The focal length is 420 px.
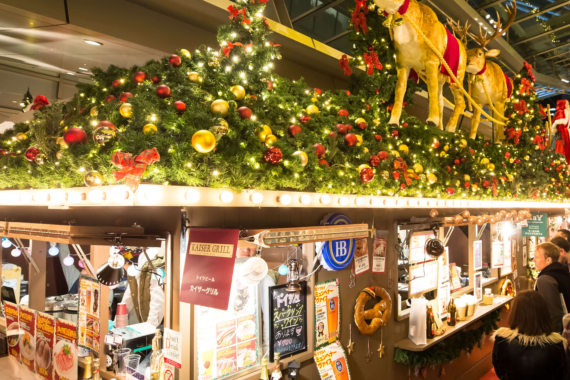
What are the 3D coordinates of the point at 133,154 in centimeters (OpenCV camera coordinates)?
(-68, -17, 211)

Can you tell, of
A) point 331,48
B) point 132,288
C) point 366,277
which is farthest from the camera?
point 331,48

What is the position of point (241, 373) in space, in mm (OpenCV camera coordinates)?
(-261, 1232, 2916)

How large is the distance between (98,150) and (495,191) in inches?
172

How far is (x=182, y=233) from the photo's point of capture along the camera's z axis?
261cm

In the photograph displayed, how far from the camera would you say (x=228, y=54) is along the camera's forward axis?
98.2 inches

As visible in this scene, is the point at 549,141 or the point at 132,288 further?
the point at 549,141

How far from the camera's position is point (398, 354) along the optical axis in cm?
411

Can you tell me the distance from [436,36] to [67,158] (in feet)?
10.6

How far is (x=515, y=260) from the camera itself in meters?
7.27

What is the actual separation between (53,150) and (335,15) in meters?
7.12

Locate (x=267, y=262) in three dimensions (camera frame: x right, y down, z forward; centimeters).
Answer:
(-11, 60, 353)

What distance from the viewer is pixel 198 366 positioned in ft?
8.66

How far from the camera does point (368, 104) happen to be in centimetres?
343

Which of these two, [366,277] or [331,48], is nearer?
[366,277]

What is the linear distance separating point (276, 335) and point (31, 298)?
2943 millimetres

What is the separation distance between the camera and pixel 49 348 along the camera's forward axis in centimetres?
421

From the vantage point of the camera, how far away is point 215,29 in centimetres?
493

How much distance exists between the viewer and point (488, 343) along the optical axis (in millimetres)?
6100

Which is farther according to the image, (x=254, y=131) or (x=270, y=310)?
(x=270, y=310)

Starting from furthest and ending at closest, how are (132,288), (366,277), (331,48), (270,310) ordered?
1. (331,48)
2. (132,288)
3. (366,277)
4. (270,310)

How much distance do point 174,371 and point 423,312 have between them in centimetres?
265

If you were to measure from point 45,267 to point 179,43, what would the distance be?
2.68 m
